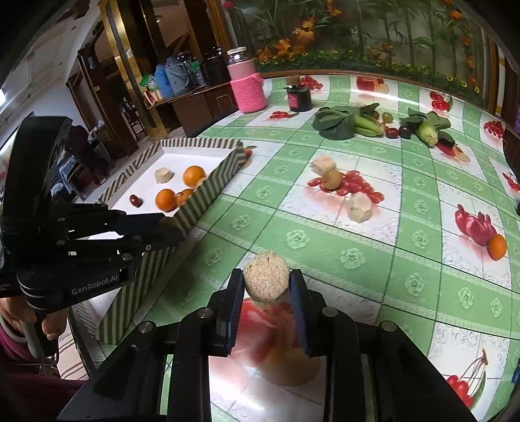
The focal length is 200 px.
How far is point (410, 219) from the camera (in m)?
0.178
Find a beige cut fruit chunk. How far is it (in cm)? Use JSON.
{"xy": [266, 276], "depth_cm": 11.1}
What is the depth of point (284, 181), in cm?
25.6
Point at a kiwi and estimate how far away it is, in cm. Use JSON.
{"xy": [332, 179], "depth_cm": 21.4}
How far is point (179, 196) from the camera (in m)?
0.233
